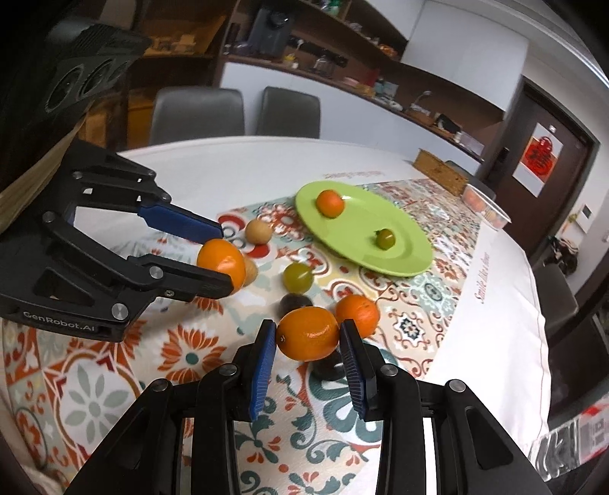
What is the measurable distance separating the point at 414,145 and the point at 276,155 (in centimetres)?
172.8

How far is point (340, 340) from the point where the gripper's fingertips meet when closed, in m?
0.02

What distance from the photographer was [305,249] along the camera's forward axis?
269 millimetres

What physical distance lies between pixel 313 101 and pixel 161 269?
129.6cm

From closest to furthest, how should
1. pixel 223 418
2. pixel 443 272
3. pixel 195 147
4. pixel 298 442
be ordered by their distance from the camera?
pixel 223 418
pixel 298 442
pixel 443 272
pixel 195 147

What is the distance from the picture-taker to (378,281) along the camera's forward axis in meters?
0.27

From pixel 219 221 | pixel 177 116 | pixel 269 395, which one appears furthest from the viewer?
pixel 177 116

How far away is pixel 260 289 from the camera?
21.0 cm

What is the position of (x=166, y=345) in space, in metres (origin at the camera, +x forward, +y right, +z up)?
(0.143, -0.105, -0.061)

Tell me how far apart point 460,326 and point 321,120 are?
1.41m

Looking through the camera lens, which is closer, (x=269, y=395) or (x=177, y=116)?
(x=269, y=395)

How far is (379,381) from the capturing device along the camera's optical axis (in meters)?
0.07

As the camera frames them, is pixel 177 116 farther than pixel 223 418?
Yes

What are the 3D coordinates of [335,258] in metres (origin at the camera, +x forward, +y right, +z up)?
(0.275, 0.032, 0.004)

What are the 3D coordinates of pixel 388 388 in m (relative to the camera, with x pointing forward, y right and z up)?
(0.068, 0.027, -0.043)

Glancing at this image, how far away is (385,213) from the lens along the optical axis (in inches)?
15.32

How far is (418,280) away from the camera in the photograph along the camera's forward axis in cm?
29.6

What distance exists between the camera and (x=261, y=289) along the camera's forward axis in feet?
0.69

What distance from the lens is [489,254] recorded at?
49.8cm

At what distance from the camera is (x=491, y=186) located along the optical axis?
1.65 metres

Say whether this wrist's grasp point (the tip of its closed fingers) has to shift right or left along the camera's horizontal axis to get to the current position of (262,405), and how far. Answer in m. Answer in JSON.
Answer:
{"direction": "left", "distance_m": 0.019}

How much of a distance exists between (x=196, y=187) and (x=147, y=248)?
0.459ft

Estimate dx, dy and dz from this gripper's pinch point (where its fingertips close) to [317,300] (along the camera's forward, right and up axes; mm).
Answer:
(91, 8, 1)

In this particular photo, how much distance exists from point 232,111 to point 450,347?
995mm

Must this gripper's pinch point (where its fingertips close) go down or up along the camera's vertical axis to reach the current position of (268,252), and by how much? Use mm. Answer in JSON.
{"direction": "up", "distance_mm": 47}

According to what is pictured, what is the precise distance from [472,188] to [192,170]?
1115mm

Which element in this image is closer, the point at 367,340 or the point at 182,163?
the point at 367,340
